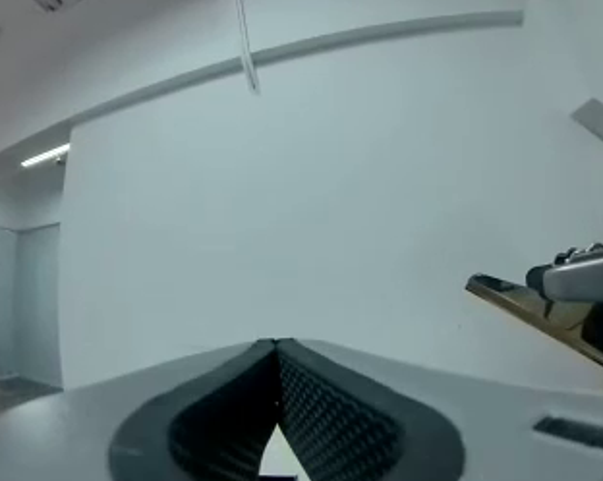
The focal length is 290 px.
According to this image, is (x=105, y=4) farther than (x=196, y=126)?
Yes

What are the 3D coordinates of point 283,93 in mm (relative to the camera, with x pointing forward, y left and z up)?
(1054, 64, 577)

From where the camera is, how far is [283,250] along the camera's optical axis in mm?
976

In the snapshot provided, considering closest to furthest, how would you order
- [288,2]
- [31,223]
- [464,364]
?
[464,364] → [288,2] → [31,223]

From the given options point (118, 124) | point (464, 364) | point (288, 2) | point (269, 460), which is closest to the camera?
point (269, 460)

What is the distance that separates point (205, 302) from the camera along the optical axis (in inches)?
38.84

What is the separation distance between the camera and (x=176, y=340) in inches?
38.60

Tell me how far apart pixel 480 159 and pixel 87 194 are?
1623 millimetres

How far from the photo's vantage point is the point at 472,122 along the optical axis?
0.949 metres

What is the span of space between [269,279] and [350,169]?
46.6cm

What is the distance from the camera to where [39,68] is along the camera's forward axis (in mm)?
1282

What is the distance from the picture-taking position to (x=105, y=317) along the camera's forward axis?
1.030 metres

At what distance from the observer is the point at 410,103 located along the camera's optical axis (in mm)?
986

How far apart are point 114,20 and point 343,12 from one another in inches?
53.22

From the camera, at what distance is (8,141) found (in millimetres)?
1207

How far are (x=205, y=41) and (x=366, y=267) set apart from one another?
1173mm

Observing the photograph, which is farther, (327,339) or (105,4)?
(105,4)

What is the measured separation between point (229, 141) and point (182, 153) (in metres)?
0.204

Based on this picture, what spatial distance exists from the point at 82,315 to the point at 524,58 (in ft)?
7.160

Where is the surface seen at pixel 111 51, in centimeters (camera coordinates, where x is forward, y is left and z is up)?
(118.1, 102.9, 101.7)

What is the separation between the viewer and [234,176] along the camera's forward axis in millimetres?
1033

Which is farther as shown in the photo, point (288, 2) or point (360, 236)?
point (288, 2)

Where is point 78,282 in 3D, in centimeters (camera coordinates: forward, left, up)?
(106.8, 96.0, -21.5)
